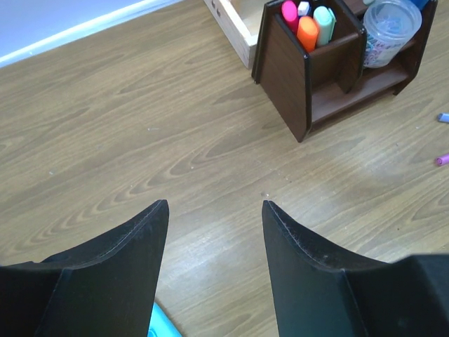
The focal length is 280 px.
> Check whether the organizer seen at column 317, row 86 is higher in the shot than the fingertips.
Yes.
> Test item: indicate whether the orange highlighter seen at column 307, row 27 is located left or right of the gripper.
Right.
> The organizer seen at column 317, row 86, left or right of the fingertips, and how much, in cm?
Right 13.3cm.
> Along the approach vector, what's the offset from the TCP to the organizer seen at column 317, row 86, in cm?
~25.5cm.
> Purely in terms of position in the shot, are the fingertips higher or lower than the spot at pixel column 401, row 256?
Higher.
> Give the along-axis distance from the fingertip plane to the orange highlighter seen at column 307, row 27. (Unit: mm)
~218mm.
